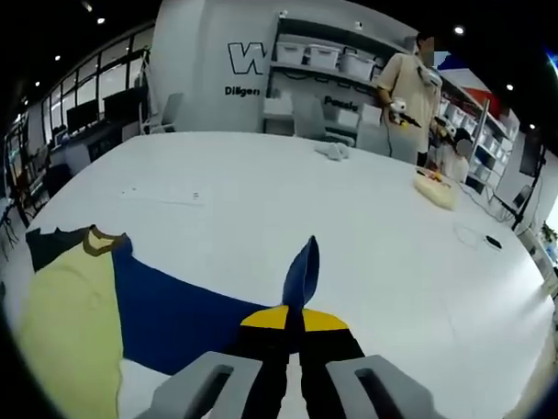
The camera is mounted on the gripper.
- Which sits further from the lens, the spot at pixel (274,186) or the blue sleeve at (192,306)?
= spot at pixel (274,186)
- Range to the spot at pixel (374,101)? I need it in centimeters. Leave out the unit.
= 210.5
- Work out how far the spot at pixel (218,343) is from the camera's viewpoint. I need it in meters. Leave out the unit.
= 0.176
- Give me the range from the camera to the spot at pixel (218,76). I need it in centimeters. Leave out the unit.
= 197.6
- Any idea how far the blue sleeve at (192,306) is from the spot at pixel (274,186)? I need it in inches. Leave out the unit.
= 13.3
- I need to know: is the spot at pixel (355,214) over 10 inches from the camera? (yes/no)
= Yes.
